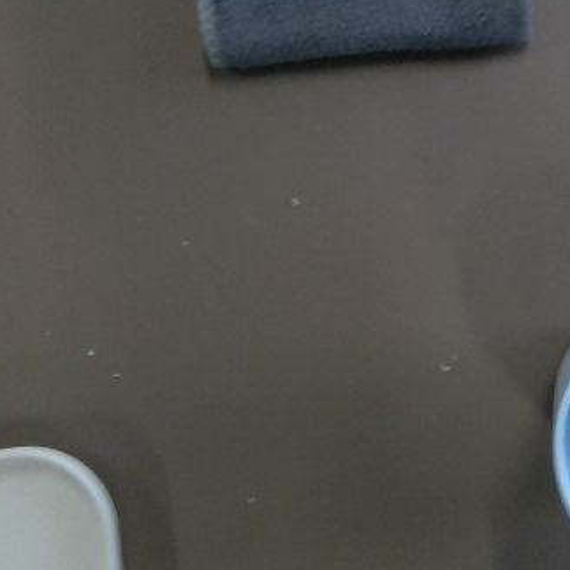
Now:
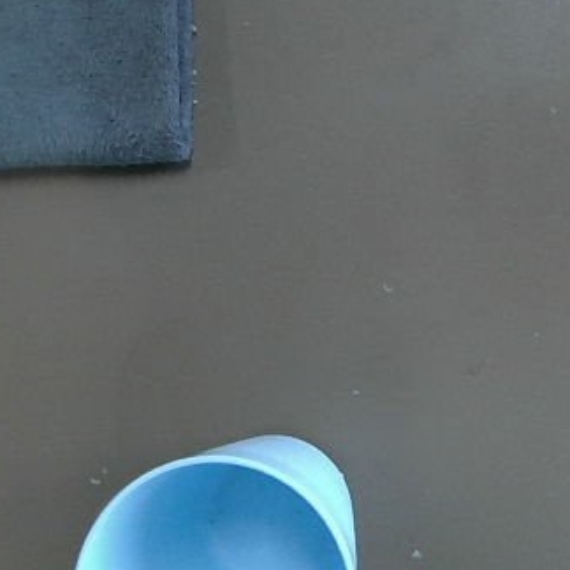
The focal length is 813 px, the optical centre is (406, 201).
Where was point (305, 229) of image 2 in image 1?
out of view
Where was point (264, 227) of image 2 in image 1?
out of view
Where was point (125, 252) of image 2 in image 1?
[467, 136]
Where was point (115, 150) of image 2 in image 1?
[463, 30]
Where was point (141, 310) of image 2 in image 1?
[487, 194]
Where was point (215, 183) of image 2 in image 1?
[556, 64]
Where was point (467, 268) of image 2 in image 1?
out of view
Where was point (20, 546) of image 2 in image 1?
[376, 430]
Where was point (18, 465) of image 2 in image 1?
[370, 350]
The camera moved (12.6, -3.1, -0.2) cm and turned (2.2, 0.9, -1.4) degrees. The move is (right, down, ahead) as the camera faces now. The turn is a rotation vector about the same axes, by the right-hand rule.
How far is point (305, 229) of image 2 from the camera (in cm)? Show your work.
Match in image 1: out of view, so can't triangulate
Estimated depth ≈ 30.9 cm
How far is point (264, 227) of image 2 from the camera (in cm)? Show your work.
Match in image 1: out of view, so can't triangulate
Estimated depth ≈ 31.0 cm
